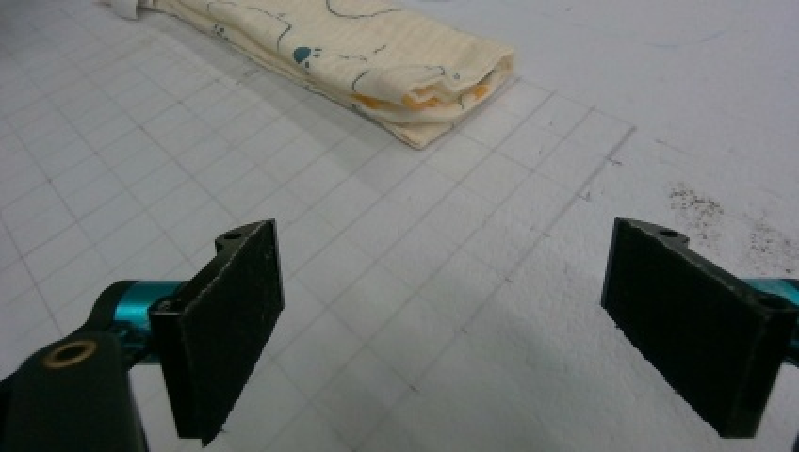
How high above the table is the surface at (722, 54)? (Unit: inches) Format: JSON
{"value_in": 0.0}
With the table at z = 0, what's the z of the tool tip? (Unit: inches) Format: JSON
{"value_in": 1.2}
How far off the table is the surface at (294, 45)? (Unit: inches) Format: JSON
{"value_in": 0.9}
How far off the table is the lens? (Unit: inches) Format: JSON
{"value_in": 5.0}
